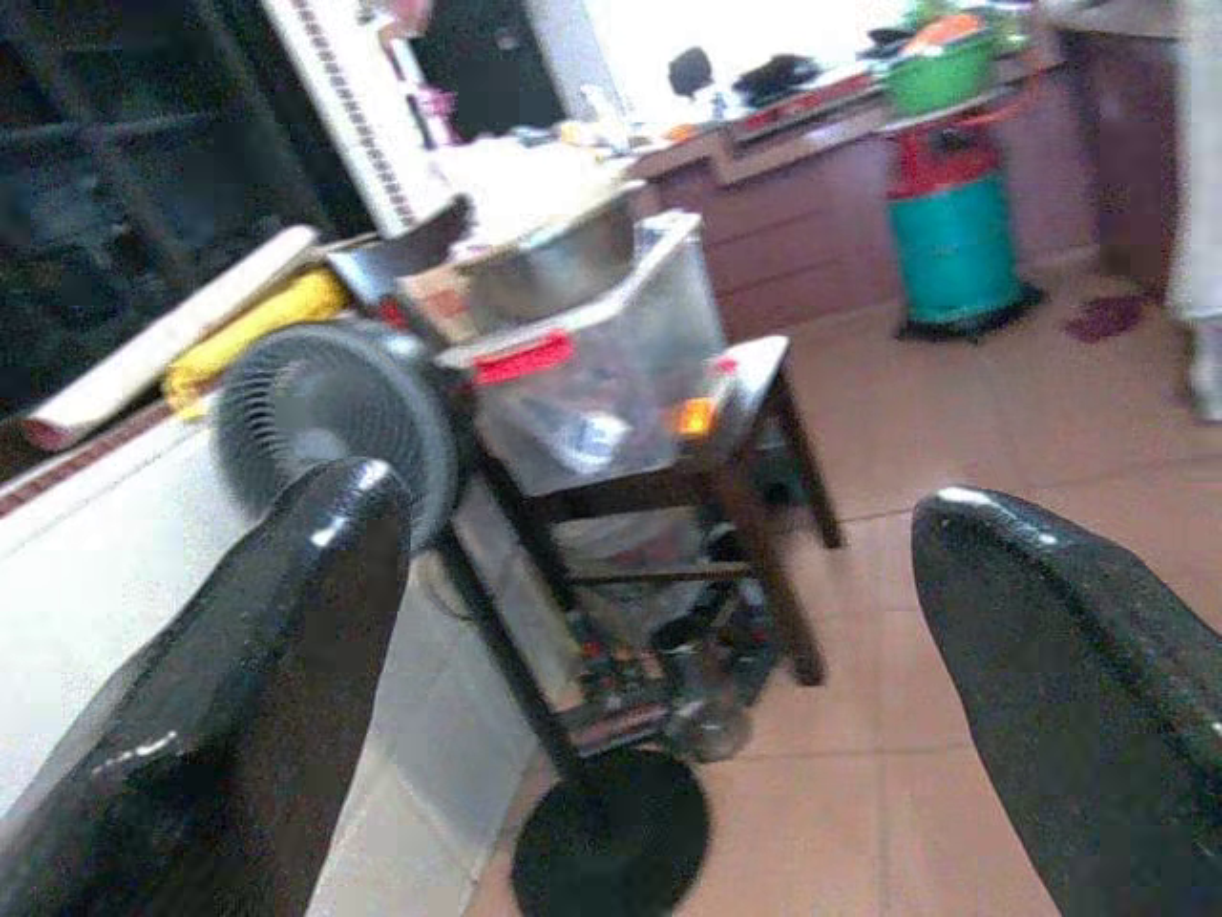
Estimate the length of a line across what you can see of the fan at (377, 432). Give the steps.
Physical size ≈ 25.0 cm
Opposite edges: (221, 393), (464, 454)
Apparent size = sqrt((464 - 221)^2 + (454 - 393)^2) = 251 px
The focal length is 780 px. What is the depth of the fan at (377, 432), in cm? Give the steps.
Depth = focal length * physical size / apparent size = 780 * 25.0 / 251 = 77.7 cm
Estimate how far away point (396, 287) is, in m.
1.120
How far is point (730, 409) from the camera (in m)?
1.102
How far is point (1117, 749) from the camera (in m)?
0.065
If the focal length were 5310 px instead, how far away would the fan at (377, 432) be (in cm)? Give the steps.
Depth = focal length * physical size / apparent size = 5310 * 25.0 / 251 = 528.9 cm
